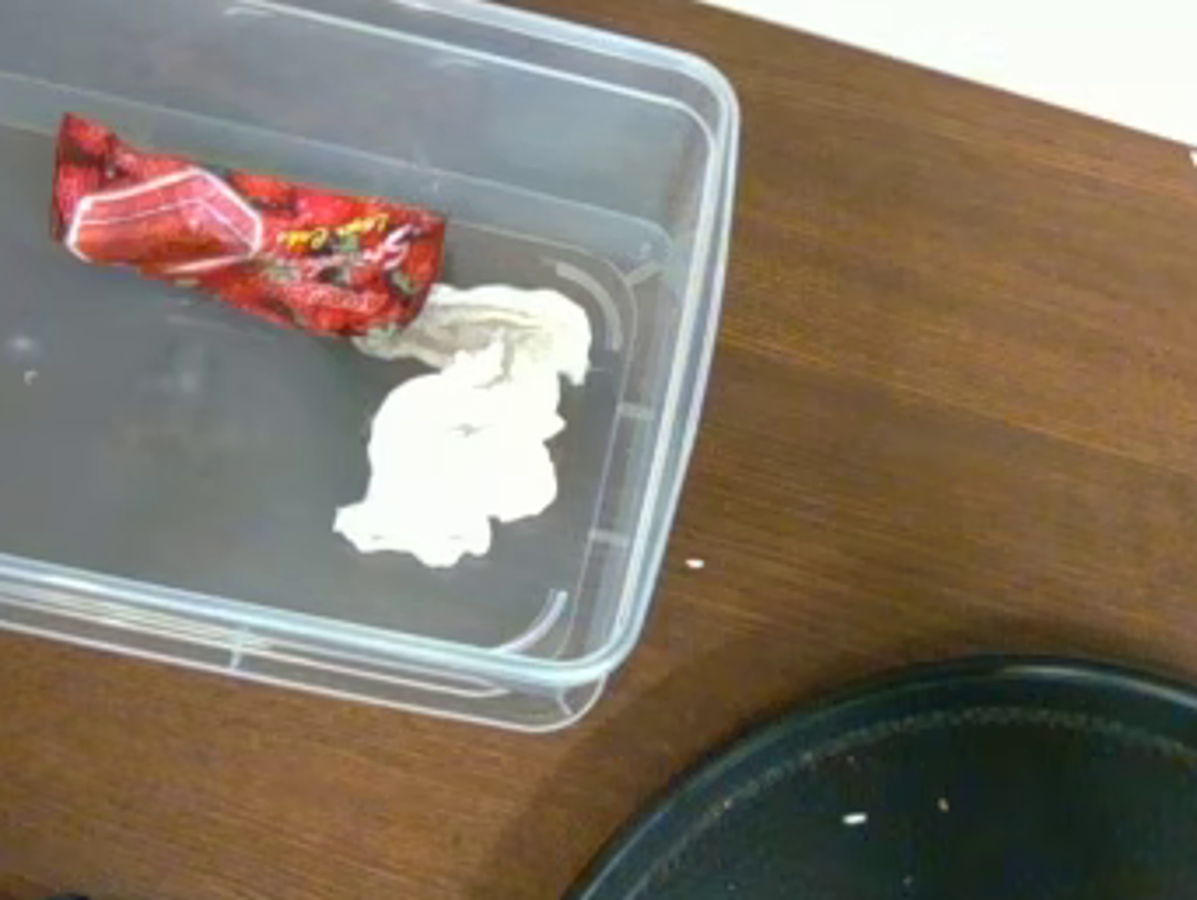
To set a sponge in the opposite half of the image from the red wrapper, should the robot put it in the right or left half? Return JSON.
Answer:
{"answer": "right"}
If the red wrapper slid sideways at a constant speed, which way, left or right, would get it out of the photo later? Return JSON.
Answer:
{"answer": "right"}
